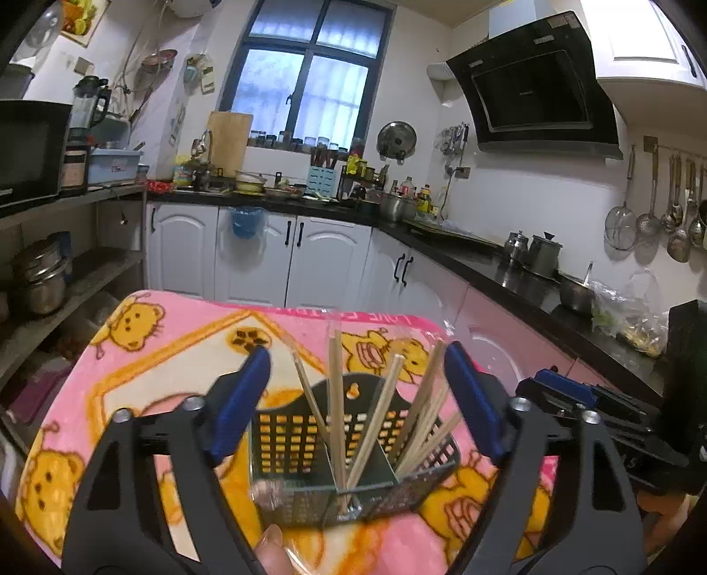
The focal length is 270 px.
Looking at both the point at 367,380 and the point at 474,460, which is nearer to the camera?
the point at 367,380

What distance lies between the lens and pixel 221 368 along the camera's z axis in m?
0.391

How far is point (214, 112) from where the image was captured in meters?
1.427

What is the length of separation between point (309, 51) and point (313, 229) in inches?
60.20

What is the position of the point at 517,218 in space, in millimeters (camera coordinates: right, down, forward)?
(814, -312, 1155)

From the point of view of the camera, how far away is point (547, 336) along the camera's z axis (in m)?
0.455

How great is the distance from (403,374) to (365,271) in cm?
105.5

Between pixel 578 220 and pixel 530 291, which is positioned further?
pixel 578 220

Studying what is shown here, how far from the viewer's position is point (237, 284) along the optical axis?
139.4 centimetres

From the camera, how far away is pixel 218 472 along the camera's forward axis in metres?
0.222

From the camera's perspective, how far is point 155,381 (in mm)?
312

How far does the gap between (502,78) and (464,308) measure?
112.0 cm

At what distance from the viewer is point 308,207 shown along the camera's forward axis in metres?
1.345

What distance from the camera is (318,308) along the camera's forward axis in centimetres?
156.9

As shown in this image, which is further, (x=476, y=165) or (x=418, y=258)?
(x=476, y=165)

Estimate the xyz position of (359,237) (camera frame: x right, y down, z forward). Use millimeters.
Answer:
(33, -237, 1464)

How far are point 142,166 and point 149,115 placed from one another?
42.3 centimetres
